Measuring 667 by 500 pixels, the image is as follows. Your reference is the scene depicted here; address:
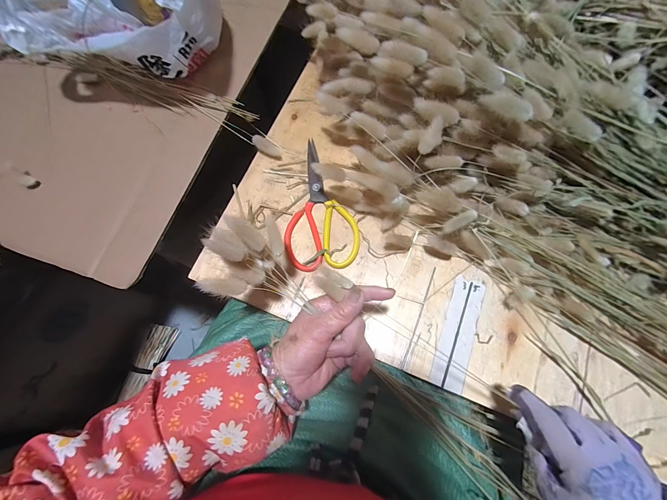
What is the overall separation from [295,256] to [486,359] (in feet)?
0.876

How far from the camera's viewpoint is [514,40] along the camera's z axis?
306 millimetres

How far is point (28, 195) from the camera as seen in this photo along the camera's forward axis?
0.436 meters

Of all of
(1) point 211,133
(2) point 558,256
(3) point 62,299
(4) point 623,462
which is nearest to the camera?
(4) point 623,462

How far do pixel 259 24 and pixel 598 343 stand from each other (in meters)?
0.688

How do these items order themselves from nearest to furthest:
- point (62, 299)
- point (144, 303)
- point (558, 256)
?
point (558, 256), point (62, 299), point (144, 303)

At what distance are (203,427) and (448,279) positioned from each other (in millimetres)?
310

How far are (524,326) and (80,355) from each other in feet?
3.016

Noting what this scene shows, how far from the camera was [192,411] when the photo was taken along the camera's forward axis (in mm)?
242

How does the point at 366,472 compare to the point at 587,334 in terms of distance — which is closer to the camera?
the point at 366,472

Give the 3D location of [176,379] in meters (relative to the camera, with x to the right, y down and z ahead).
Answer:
(-0.140, 0.116, 0.264)

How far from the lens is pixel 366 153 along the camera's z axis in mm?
392

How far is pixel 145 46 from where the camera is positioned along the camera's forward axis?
375 millimetres

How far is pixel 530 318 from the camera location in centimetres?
36.2

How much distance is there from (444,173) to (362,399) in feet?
1.031

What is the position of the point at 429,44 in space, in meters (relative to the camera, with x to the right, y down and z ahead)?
(0.102, -0.219, 0.313)

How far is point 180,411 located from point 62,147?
0.518 meters

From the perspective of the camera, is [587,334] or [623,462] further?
[587,334]

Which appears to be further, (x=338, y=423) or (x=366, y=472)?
(x=338, y=423)

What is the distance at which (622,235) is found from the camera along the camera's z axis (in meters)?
0.371

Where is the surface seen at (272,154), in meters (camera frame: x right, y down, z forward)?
(-0.092, -0.145, 0.446)

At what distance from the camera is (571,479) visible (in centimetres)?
22.1

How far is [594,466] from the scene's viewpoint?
8.60 inches
